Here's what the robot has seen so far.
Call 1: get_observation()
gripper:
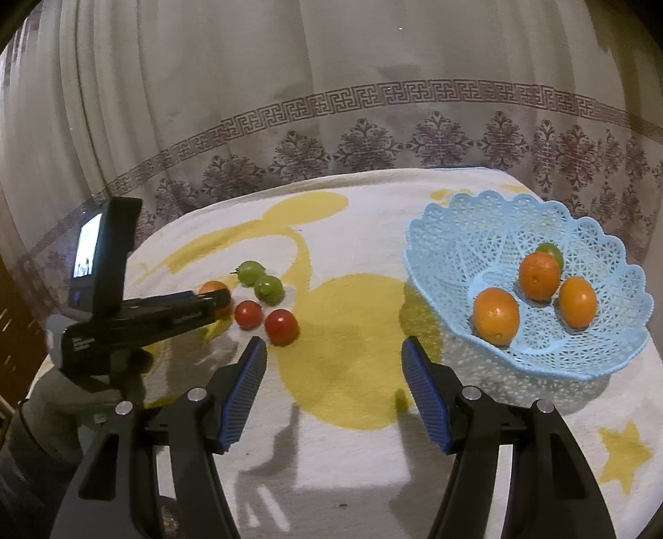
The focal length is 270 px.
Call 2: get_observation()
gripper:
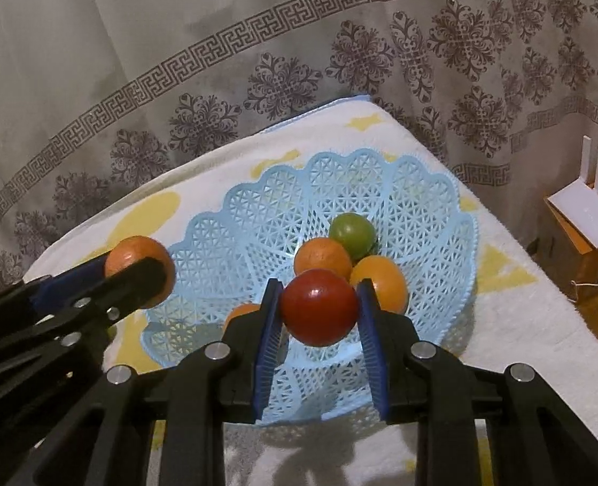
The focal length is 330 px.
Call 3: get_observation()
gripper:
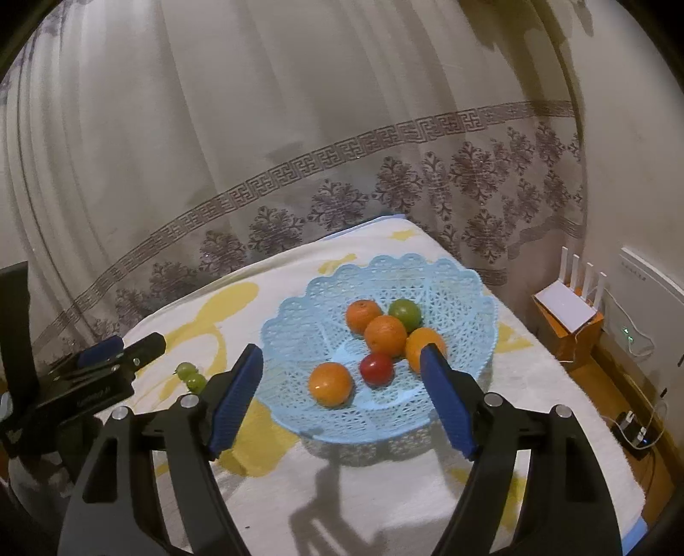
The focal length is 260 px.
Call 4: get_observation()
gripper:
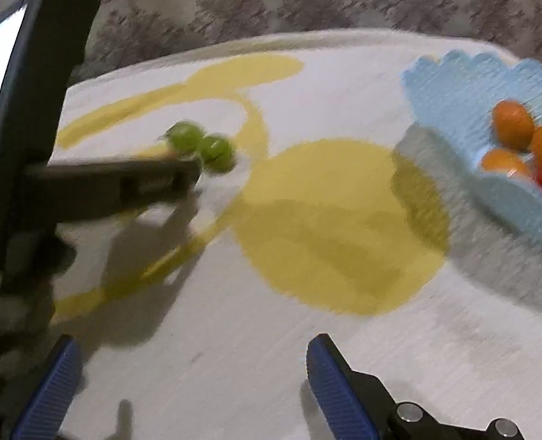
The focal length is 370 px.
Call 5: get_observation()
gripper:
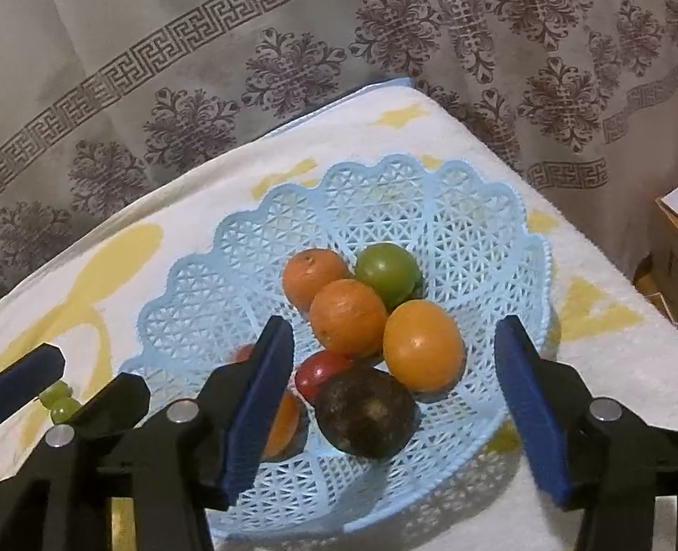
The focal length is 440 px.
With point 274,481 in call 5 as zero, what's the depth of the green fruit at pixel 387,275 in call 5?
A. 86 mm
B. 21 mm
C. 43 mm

C. 43 mm

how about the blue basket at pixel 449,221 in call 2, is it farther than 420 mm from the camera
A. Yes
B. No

B. No

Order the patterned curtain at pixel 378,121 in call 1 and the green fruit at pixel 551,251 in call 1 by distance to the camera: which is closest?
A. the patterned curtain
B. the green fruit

B. the green fruit

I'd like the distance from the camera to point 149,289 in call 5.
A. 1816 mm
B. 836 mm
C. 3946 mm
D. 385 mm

D. 385 mm

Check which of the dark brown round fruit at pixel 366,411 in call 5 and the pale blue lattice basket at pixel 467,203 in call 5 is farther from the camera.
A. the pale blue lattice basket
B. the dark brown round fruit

A. the pale blue lattice basket

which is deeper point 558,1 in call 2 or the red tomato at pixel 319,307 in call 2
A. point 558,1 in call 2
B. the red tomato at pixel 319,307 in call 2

A. point 558,1 in call 2

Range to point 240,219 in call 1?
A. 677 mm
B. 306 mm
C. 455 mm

C. 455 mm

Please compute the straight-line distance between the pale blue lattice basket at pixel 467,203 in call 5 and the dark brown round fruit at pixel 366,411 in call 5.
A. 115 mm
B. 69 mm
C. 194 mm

A. 115 mm

